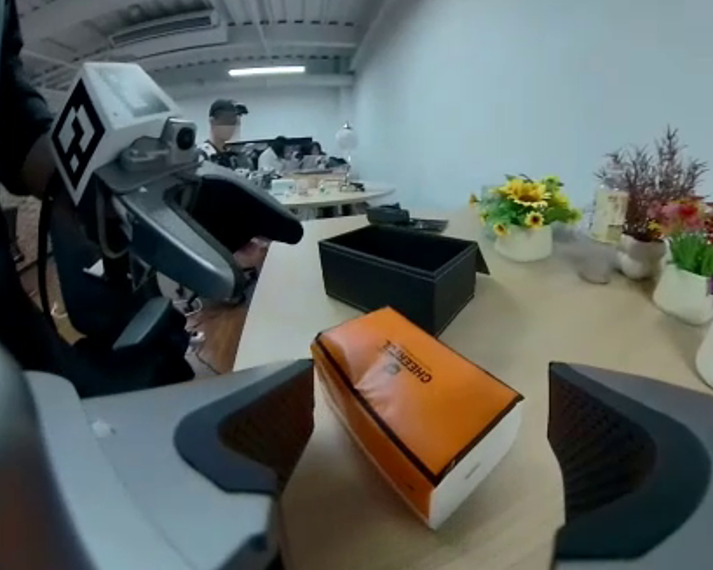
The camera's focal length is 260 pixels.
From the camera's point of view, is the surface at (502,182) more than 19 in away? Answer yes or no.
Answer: Yes.
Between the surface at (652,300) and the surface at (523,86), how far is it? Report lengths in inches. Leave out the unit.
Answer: 43.2
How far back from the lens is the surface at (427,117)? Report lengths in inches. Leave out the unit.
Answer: 68.0
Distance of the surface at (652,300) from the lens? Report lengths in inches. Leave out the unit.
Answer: 10.4
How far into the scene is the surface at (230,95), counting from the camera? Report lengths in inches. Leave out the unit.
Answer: 163.0
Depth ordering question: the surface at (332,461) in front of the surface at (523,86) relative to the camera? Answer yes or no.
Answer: Yes.
